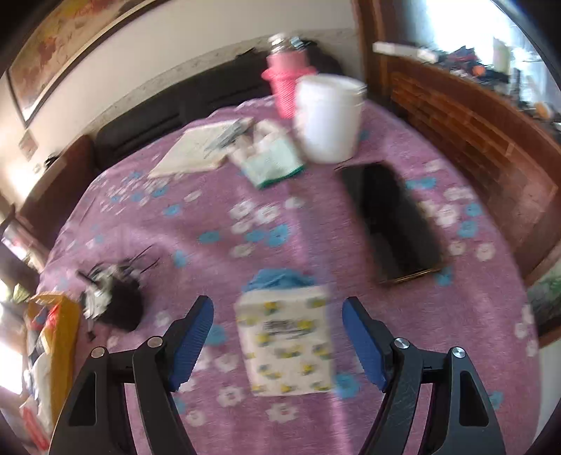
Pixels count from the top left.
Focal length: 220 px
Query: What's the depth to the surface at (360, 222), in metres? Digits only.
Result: 0.201
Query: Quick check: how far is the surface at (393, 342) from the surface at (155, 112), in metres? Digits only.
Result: 1.602
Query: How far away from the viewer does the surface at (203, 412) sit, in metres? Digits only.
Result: 0.130
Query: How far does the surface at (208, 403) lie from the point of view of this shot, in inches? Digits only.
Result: 5.3
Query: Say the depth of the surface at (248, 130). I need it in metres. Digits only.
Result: 0.362
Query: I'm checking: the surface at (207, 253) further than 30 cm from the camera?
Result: no
